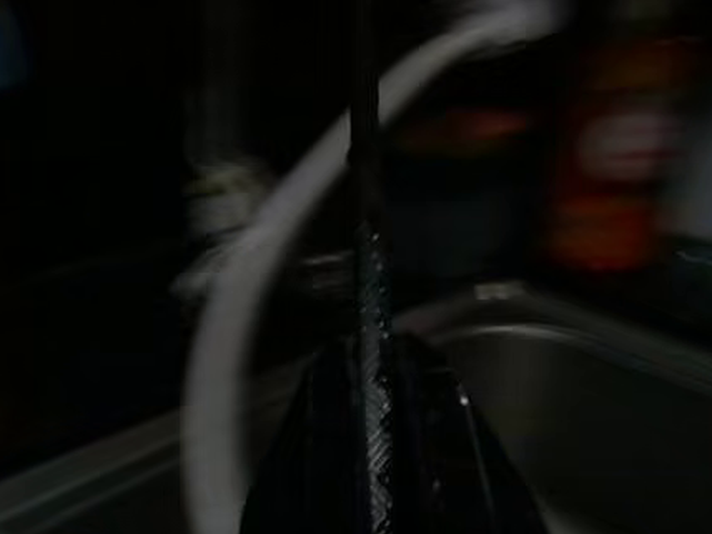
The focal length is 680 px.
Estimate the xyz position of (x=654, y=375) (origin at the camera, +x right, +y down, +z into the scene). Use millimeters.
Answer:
(226, 82, 524)

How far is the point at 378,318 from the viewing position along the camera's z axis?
100mm

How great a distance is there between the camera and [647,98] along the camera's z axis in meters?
0.570

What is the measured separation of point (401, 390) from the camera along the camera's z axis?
8.4cm

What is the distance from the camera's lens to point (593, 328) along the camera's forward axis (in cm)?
56.5

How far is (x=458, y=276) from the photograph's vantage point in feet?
1.980

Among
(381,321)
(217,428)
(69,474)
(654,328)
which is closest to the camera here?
(381,321)

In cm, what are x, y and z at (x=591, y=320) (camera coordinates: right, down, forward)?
(19.4, 4.4, 56.9)

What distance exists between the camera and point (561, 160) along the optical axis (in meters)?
0.612

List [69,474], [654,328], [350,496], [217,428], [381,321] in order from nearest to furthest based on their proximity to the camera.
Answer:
[350,496], [381,321], [217,428], [69,474], [654,328]

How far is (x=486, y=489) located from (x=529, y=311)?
0.534 metres

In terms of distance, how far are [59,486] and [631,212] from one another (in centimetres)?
50.1

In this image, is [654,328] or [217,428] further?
[654,328]

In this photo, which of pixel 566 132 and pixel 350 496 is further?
pixel 566 132

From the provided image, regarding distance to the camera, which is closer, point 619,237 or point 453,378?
point 453,378

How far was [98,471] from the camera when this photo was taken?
358 mm

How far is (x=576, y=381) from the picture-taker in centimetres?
55.8

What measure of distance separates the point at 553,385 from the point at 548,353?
0.088 feet

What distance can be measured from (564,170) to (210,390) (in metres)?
0.438

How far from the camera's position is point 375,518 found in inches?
2.83

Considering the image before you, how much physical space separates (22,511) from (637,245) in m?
0.530

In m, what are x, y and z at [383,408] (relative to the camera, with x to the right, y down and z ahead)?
(0.003, 0.017, 0.084)
